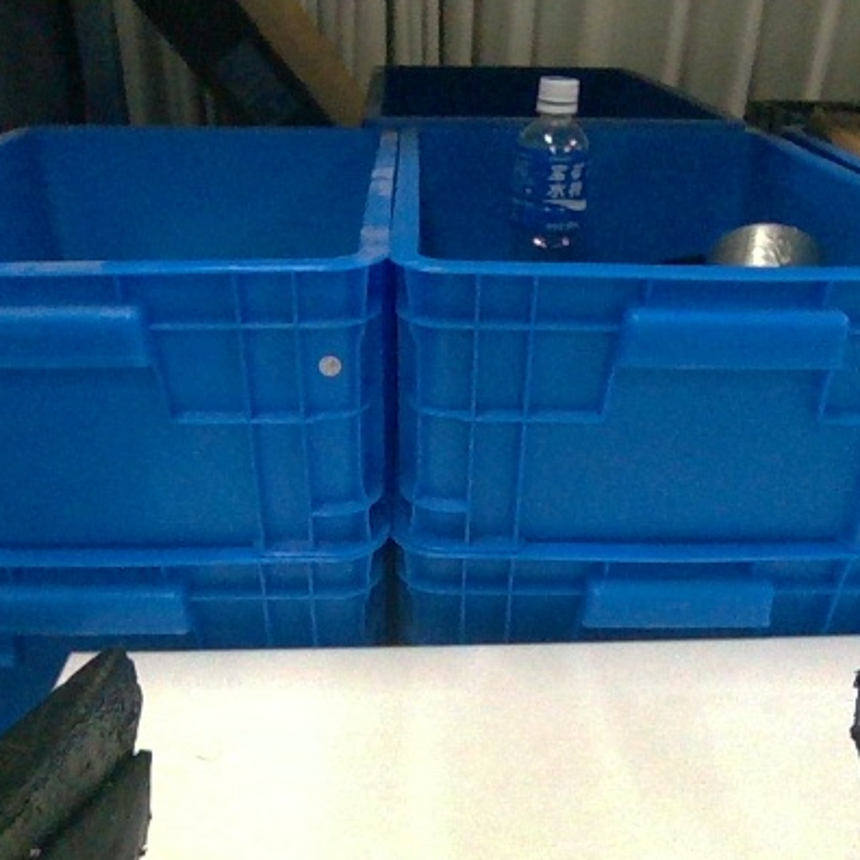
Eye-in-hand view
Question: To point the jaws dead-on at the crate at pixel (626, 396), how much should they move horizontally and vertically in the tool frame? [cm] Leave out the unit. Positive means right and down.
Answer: (8.8, 11.2)

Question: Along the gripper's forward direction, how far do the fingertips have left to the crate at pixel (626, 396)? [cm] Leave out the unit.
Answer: 31.6

